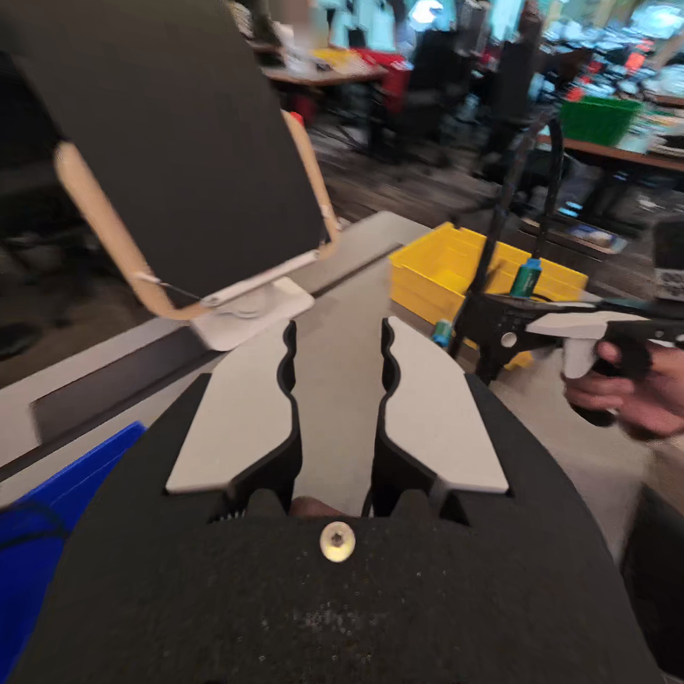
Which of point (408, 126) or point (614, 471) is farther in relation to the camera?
point (408, 126)

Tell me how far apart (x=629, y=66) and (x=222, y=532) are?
5.01m

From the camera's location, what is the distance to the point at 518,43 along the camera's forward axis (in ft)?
5.42

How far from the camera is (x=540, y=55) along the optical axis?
1785mm

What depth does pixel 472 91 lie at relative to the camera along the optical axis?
3767 mm

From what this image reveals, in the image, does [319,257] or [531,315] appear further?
[319,257]

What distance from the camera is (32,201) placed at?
1.21 meters

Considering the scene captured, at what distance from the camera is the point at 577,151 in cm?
135.3

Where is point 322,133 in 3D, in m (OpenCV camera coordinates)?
(-0.284, -2.991, 4.115)

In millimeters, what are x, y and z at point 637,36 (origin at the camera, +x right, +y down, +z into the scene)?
(3609, -3731, 3501)

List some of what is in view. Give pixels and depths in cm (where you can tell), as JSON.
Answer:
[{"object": "tablet stand", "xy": [255, 314], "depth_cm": 58.0}, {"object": "grey table", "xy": [344, 296], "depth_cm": 63.4}, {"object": "yellow bin", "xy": [436, 274]}]

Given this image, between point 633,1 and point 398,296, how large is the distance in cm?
655.7

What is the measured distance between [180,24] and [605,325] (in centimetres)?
62.7

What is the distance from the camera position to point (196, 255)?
402 mm

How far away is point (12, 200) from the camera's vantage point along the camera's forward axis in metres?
1.16

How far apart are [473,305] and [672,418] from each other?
8.27 inches

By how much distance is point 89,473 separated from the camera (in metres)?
0.30

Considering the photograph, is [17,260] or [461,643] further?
[17,260]
